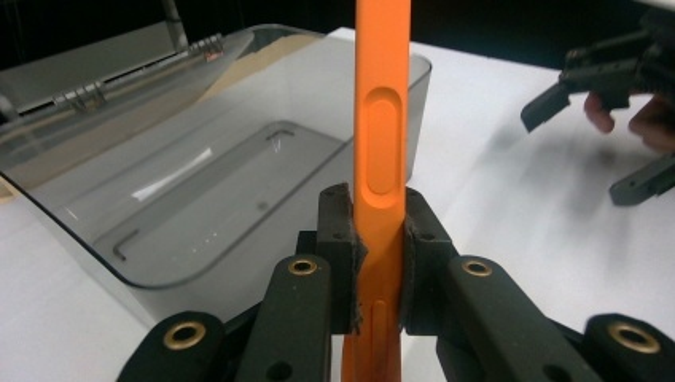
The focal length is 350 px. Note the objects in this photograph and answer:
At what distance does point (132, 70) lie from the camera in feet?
5.057

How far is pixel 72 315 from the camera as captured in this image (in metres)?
0.214

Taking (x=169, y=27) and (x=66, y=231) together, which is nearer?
(x=66, y=231)

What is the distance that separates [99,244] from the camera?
0.833ft

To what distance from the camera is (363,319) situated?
3.42 inches

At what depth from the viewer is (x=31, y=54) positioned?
4.167ft

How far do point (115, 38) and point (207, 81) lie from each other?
1.508 meters

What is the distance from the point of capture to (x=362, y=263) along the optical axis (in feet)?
0.281

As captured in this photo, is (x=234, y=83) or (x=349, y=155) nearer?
(x=349, y=155)

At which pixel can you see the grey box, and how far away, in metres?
[198, 183], 0.302 metres

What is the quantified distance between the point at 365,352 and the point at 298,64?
0.287 m

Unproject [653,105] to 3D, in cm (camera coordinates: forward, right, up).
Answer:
(27.0, 24.8, 6.7)

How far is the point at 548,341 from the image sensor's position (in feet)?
0.173

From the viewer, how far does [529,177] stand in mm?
303

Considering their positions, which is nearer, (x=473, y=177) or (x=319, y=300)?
(x=319, y=300)

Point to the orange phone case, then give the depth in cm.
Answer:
(382, 144), 8.4 cm

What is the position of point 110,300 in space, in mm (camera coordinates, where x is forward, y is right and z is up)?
(222, -147, -70)

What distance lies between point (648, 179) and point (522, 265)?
9.0 cm

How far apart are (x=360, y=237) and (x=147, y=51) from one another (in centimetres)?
181.8
